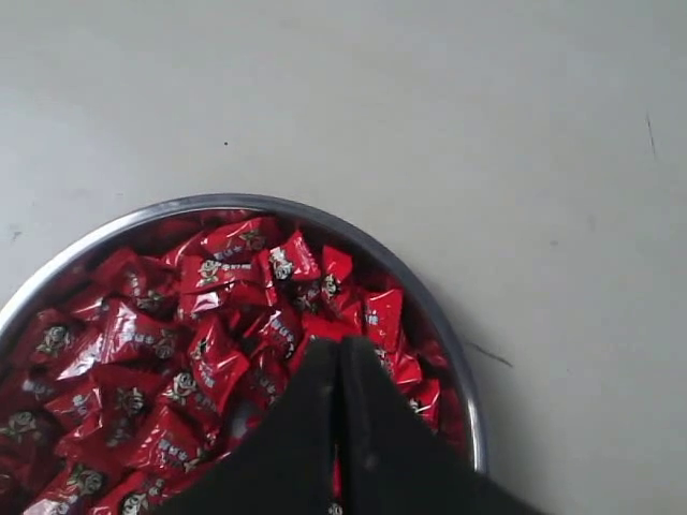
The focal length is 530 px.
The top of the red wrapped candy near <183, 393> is 1.0 inches above the work surface.
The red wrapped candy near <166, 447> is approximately 1.2 inches in width.
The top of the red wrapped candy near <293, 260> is 1.3 inches above the work surface.
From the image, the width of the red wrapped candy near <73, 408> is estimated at 0.6 inches.
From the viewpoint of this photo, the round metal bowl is 10.0 inches away.
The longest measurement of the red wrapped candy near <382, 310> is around 1.0 inches.
